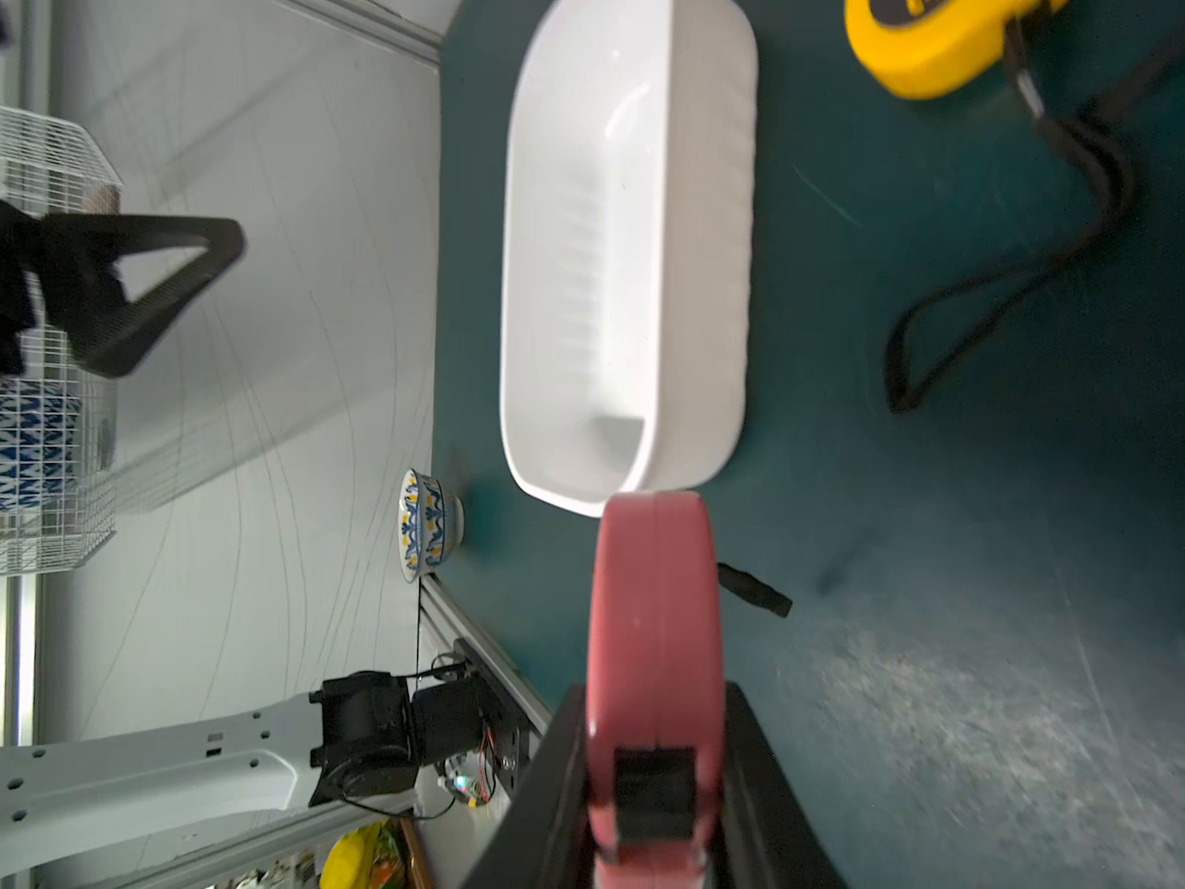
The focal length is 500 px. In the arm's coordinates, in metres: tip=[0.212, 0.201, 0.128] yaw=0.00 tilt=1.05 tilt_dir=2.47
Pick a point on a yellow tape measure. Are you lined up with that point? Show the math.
Yellow tape measure: at (925, 44)
Spot straight below the gripper: (934, 624)
Offset right in the image: about 0.019 m
Offset up in the image: about 0.167 m
Image right, in the arm's axes = (cos(yaw), sin(yaw)) = (cos(0.00), sin(0.00)) = (1.000, 0.000)
Image up, in the arm's axes = (-sin(yaw), cos(yaw)) = (0.000, 1.000)
Move = offset right * image right + offset up * image up = 0.019 * (1.000, 0.000) + 0.167 * (0.000, 1.000) = (0.019, 0.167) m
Target = tip + move = (0.212, 0.201) + (0.019, 0.167) = (0.231, 0.368) m
Length of the move = sqrt(0.019^2 + 0.167^2) = 0.168 m
Lined up (within 0.02 m)? 0.168 >= 0.02, so no
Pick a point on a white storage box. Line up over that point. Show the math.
White storage box: at (634, 103)
Spot straight below the gripper: (934, 624)
Offset right in the image: about -0.161 m
Offset up in the image: about 0.270 m
Image right, in the arm's axes = (cos(yaw), sin(yaw)) = (cos(0.00), sin(0.00)) = (1.000, 0.000)
Image up, in the arm's axes = (-sin(yaw), cos(yaw)) = (0.000, 1.000)
Move = offset right * image right + offset up * image up = -0.161 * (1.000, 0.000) + 0.270 * (0.000, 1.000) = (-0.161, 0.270) m
Target = tip + move = (0.212, 0.201) + (-0.161, 0.270) = (0.051, 0.471) m
Length of the move = sqrt((-0.161)^2 + 0.270^2) = 0.314 m
Lined up before moving (within 0.02 m)? 0.314 >= 0.02, so no
